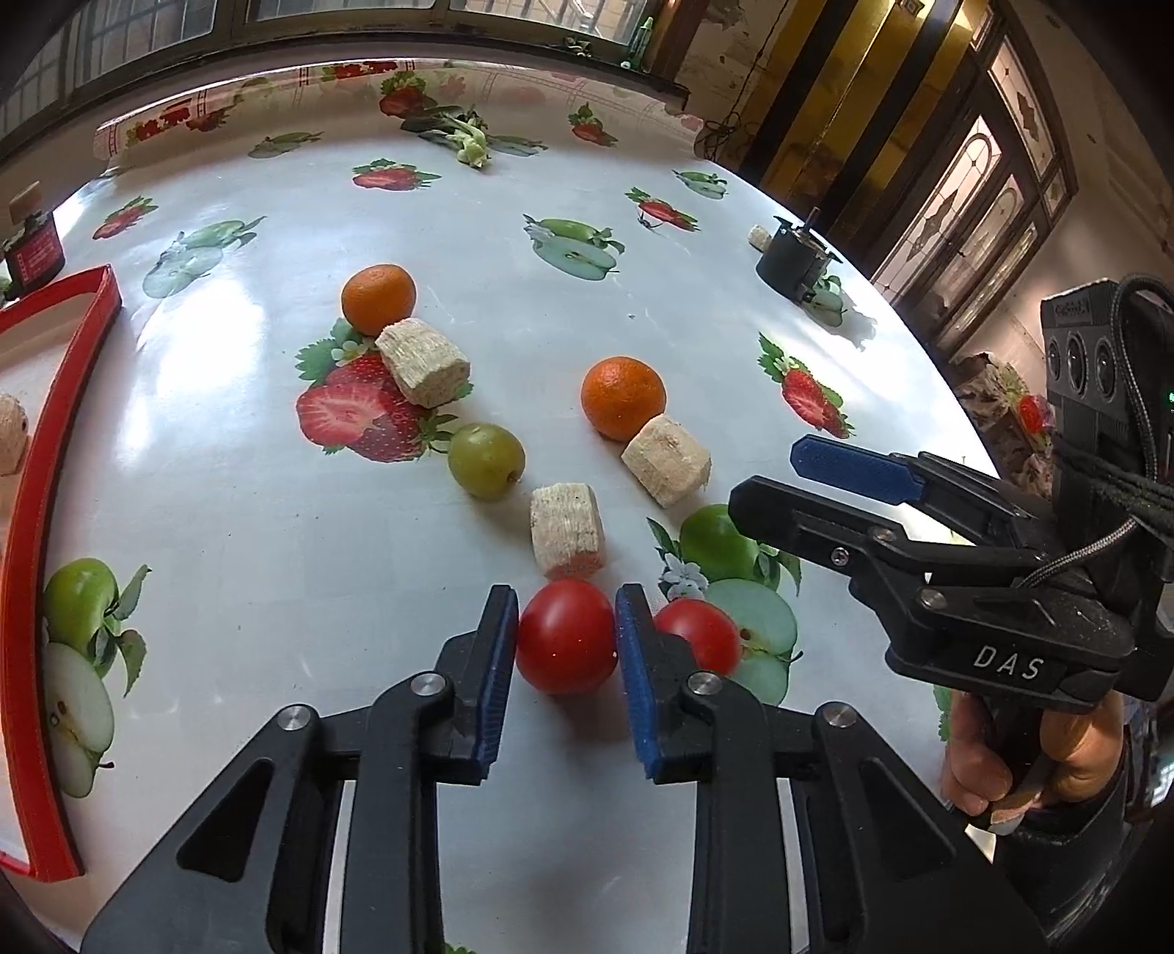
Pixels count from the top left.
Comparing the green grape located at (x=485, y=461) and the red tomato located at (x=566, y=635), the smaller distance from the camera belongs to the red tomato.
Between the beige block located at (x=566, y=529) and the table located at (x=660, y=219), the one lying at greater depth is the table.
